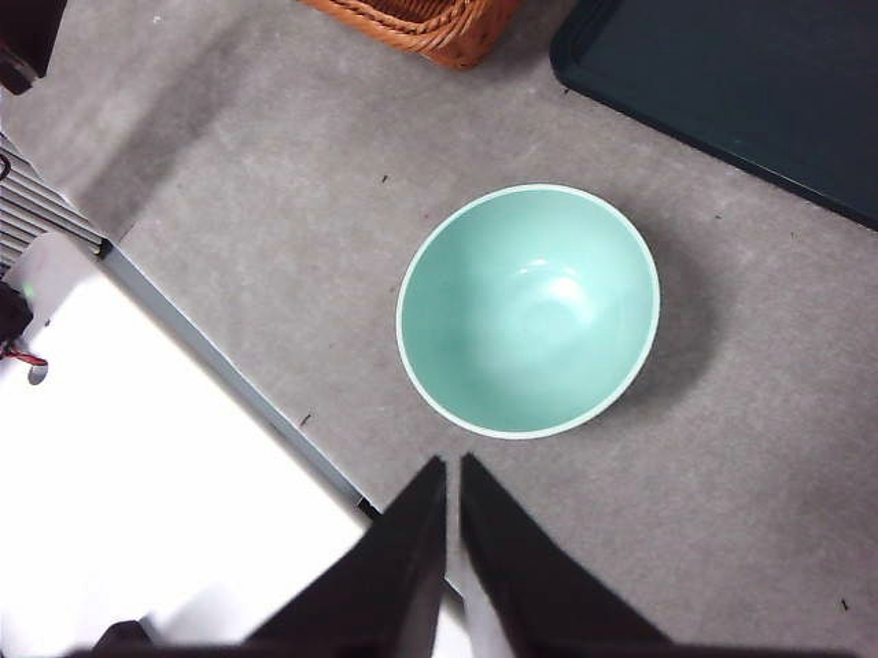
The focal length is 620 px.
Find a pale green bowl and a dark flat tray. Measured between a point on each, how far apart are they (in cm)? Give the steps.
Pale green bowl: pixel (528, 309), depth ≈ 33.0 cm
Dark flat tray: pixel (741, 89), depth ≈ 32.5 cm
Offset in the image plane ≈ 15.9 cm
Depth offset = 33.0 - 32.5 = 0.5 cm
Straight-line distance = √(offset in the image plane² + depth offset²) = √(15.9² + 0.5²) = 15.9 cm
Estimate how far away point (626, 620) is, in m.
0.070
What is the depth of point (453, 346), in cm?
32.0
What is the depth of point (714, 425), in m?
0.286
